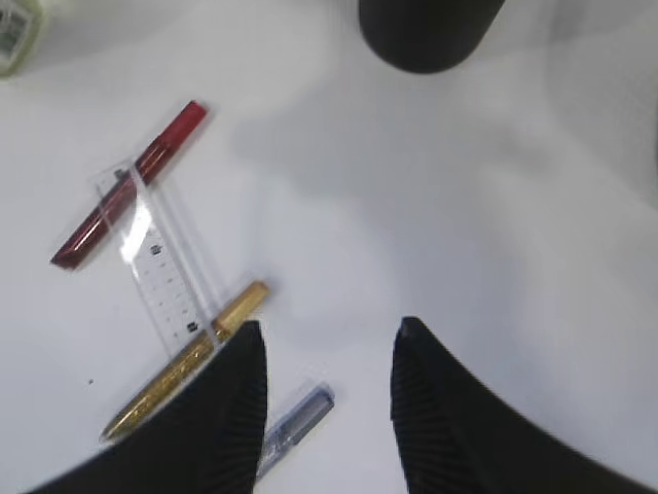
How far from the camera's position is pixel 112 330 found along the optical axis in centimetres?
30.8

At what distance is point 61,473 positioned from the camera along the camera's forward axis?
12.06 inches

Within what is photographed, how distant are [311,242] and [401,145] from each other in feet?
0.263

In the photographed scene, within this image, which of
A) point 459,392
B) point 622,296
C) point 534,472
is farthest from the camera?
point 622,296

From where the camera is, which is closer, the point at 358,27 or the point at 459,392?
the point at 459,392

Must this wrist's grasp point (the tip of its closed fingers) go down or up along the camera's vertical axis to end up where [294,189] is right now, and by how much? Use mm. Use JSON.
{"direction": "up", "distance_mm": 48}

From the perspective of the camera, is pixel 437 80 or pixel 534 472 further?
pixel 437 80

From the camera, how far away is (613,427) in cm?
28.9

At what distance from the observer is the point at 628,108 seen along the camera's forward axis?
0.983ft

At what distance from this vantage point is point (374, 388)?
298 millimetres

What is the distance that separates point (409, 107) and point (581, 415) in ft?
0.669

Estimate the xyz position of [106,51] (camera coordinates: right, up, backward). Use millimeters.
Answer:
(-140, 110, -318)

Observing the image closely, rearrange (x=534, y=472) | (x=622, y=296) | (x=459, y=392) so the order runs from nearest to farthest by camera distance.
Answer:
(x=534, y=472) → (x=459, y=392) → (x=622, y=296)

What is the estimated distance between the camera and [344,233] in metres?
0.304

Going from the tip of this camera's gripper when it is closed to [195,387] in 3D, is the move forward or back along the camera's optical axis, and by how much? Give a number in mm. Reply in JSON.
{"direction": "back", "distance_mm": 34}

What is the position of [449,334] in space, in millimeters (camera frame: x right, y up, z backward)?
(70, -63, -297)

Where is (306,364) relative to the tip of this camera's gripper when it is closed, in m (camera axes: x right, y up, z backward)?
(-0.013, -0.056, -0.180)

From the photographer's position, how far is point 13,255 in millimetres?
313

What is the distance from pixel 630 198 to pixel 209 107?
256mm

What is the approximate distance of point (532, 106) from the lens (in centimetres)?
30.3

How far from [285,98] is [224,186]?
0.066 meters

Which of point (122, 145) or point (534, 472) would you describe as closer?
point (534, 472)

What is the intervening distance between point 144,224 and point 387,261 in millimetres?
147

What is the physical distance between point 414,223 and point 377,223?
0.072ft

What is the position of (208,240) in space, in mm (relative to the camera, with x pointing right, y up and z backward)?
(-75, -8, -308)

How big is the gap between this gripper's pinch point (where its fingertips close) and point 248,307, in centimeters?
18.0

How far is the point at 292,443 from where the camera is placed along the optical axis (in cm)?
28.7
